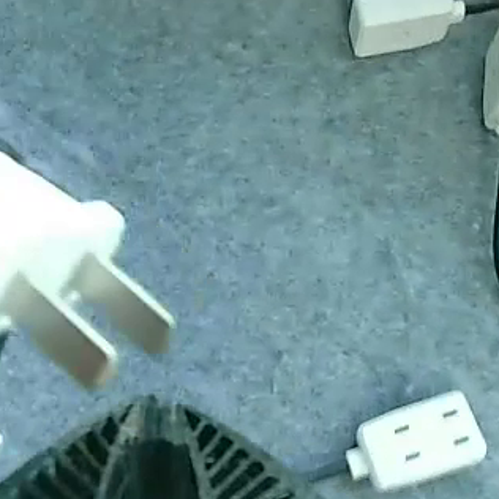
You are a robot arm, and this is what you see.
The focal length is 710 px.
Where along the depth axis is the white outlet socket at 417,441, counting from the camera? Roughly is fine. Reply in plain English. Its depth is about 306 millimetres.
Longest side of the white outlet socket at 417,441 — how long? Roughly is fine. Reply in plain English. Best guess, 58 millimetres.
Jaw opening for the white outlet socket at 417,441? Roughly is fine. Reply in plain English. Something like 32 millimetres.
